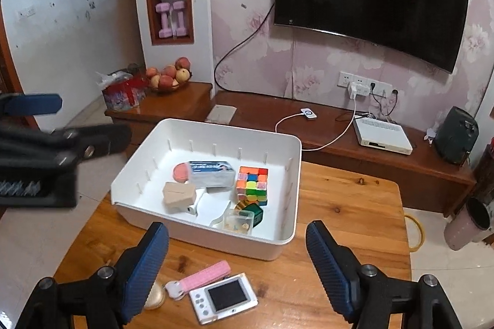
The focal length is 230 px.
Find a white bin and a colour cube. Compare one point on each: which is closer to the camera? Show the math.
White bin: pixel (175, 141), depth ≈ 54.4 cm
Colour cube: pixel (252, 180), depth ≈ 41.7 cm
Depths: 41.7 < 54.4
Closer to the camera: colour cube
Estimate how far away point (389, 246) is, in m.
0.364
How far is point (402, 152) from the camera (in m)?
0.977
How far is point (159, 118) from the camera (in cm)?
102.4
